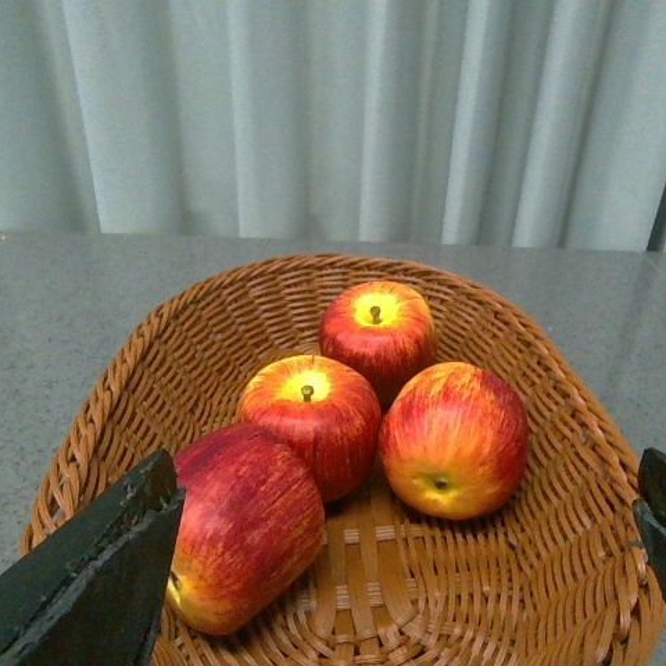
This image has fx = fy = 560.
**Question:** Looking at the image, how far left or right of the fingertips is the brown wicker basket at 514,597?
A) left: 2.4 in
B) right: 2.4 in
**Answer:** B

